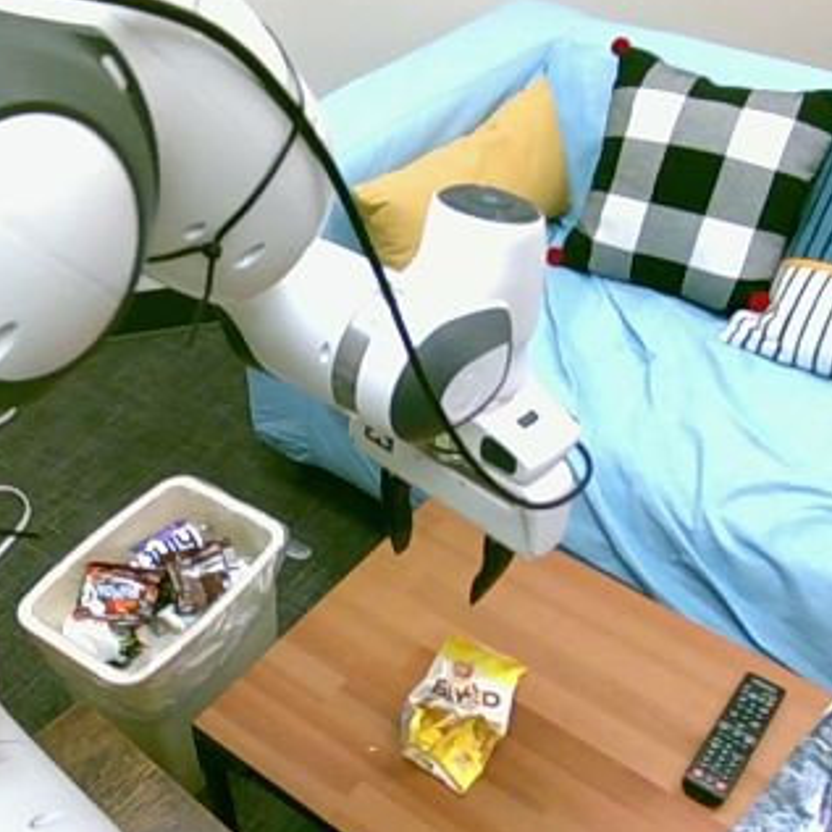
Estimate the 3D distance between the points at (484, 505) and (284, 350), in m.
0.214
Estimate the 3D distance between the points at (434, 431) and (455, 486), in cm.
15.9
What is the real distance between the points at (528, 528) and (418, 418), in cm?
17.1
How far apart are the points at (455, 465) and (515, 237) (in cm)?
20.2
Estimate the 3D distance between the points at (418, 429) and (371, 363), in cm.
5.1
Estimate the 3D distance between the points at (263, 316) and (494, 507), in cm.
23.7
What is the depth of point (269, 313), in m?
0.651
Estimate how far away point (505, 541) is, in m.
0.800
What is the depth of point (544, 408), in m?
0.741
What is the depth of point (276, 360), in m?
0.668
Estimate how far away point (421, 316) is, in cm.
61.2
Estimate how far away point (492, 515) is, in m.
0.783
